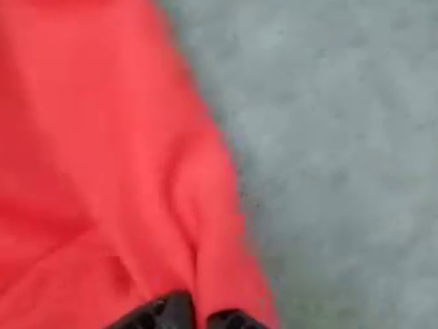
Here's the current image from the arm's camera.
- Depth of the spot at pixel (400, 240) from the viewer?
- Its depth is about 10.4in.
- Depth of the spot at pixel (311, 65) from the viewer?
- Its depth is about 9.8in.
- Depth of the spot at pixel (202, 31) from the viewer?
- Its depth is about 9.1in.
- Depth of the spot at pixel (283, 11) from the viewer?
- Its depth is about 9.7in.
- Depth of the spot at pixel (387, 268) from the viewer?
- Its depth is about 10.3in.
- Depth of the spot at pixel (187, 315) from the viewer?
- Its depth is about 5.1in.
